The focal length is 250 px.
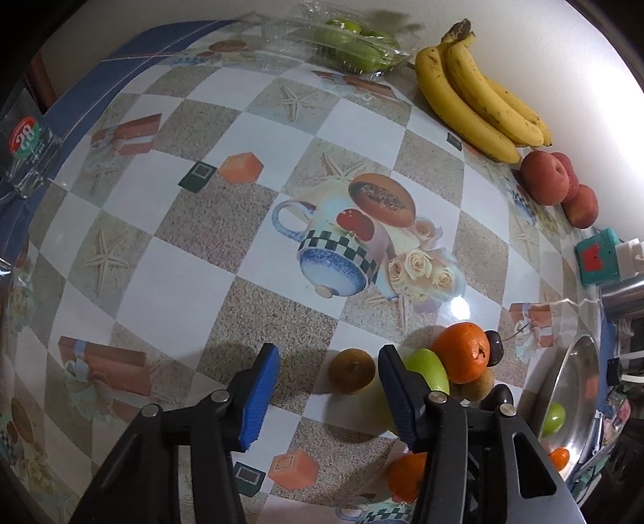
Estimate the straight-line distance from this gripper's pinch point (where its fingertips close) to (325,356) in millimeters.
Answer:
13

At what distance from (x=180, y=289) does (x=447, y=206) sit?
206 mm

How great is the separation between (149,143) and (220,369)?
187mm

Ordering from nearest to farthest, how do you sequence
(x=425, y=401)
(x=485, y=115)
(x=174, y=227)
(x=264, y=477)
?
(x=425, y=401) → (x=264, y=477) → (x=174, y=227) → (x=485, y=115)

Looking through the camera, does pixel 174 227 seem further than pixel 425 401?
Yes

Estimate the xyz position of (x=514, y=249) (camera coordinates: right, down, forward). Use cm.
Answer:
(18.8, -3.4, 19.2)

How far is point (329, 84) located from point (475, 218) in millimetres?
191

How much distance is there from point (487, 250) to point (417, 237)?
0.075 metres

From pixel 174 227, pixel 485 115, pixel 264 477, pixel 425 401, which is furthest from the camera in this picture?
pixel 485 115

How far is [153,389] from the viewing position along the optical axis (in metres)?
0.114

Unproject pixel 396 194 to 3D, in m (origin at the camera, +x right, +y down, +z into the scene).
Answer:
(0.053, -0.067, 0.173)

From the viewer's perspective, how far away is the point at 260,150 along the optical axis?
0.522ft

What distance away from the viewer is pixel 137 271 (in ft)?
0.414

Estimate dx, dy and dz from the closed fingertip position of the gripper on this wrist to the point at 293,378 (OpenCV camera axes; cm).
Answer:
(-1.8, 1.9, 0.4)

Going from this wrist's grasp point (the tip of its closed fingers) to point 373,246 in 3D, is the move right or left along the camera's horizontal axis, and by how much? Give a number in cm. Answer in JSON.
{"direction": "right", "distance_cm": 3.1}

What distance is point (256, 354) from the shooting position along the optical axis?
0.133 meters

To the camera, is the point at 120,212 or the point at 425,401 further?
the point at 120,212

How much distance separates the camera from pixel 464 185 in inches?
7.51

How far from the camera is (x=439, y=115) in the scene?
0.206 meters

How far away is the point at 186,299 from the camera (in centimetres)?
13.1

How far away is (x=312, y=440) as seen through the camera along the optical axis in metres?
0.128

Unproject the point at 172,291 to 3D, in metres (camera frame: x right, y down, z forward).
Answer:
(-0.093, 0.005, 0.130)

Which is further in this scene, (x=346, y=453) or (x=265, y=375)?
(x=346, y=453)

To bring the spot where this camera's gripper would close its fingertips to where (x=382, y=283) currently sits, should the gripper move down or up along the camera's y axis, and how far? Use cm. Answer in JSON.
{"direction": "up", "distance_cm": 3.5}

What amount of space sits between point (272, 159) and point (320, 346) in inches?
5.21

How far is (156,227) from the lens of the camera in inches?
5.28

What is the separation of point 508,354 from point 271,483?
0.214 meters
